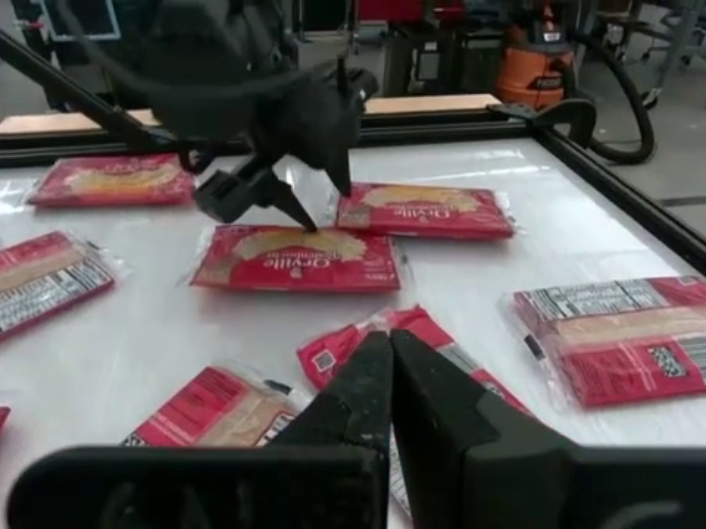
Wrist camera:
How do point (265, 143) and point (52, 207) compare, which is closer to the camera?
Point (265, 143), by the look of it.
What is the distance between the camera and point (327, 260)? Answer in cm.
About 39 centimetres.
What's the camera depth reading for point (600, 88)? Answer in cm.
Looks like 347 centimetres.
From where the camera stands, is point (247, 81) or point (546, 324) closer?
Point (247, 81) is closer.
Now find how far point (327, 260) is from point (600, 88). Answer in cm.
Estimated: 379 centimetres.
